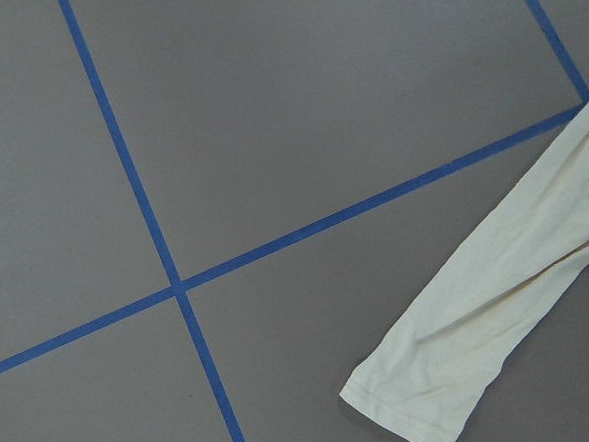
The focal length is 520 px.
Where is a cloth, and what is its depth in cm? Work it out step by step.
Location: (423, 380)
Endpoints: (471, 234), (555, 302)
Size in the image = √((555 − 471)² + (302 − 234)²) = 108 px
True size ≈ 8.8 cm
Depth = focal length × true size / size in the image = 520 × 8.8 / 108 = 42.4 cm
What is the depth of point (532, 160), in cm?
45.0
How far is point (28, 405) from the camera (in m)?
0.469
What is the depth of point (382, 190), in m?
0.460
